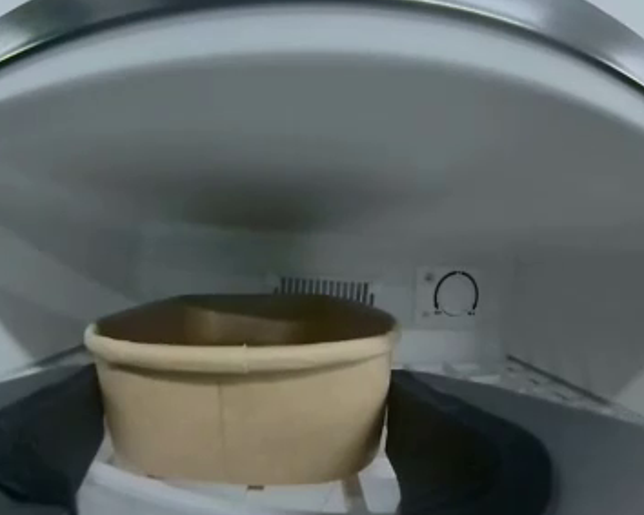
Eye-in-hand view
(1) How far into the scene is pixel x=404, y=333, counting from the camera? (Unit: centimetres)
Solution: Close to 24.5 cm.
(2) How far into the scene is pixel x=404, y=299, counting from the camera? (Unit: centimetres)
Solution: Close to 24.6 cm.
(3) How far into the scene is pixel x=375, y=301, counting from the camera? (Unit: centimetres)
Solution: Close to 24.4 cm.
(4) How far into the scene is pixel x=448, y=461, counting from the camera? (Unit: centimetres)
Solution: Close to 5.6 cm.
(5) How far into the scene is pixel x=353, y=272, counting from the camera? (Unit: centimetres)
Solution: Close to 24.1 cm.
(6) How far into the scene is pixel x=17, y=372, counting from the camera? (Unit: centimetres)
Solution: Close to 8.5 cm.
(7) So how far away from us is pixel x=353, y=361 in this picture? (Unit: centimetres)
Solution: Roughly 6.8 cm from the viewpoint.
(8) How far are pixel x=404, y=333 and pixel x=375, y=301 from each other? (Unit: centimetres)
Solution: They're about 4.0 cm apart.
